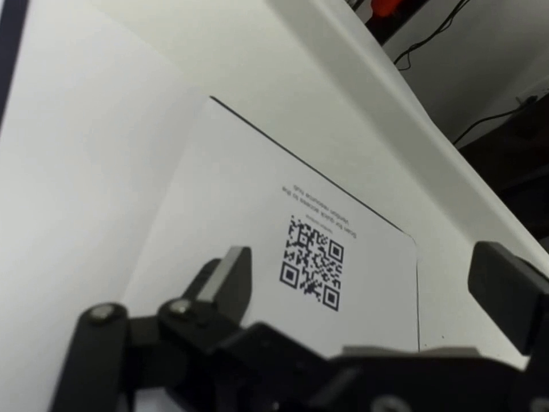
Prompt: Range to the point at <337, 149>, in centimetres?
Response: 24.4 centimetres.

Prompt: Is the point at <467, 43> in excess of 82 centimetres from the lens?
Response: Yes.

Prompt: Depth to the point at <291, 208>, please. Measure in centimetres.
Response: 20.6 centimetres.

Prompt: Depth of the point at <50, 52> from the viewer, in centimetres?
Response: 16.2 centimetres.

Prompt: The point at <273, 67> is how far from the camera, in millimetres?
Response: 246 millimetres.

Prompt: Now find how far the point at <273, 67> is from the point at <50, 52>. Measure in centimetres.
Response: 12.2 centimetres.

